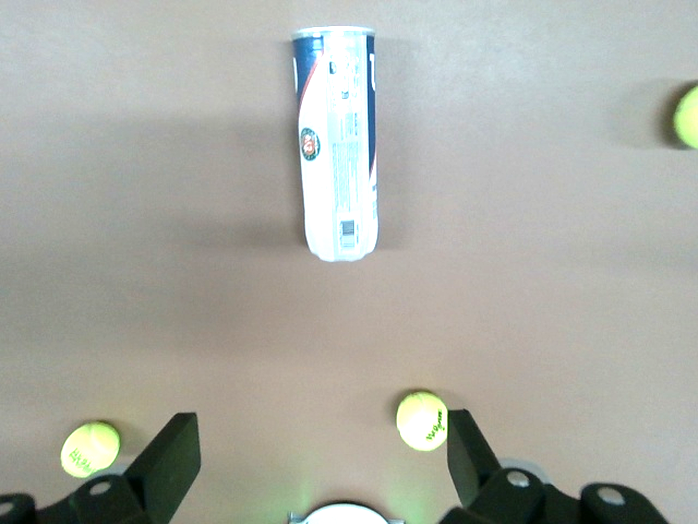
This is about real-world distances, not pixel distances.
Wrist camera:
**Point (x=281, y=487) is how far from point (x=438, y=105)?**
~586 mm.

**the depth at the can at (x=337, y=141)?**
~376 mm.

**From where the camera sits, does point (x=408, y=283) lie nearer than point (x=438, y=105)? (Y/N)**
N.

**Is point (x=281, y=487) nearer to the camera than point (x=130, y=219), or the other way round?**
Point (x=130, y=219).

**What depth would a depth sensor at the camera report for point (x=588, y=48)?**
~396 mm.

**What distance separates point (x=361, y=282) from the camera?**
~502 mm.

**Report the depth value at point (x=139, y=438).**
~617 mm.

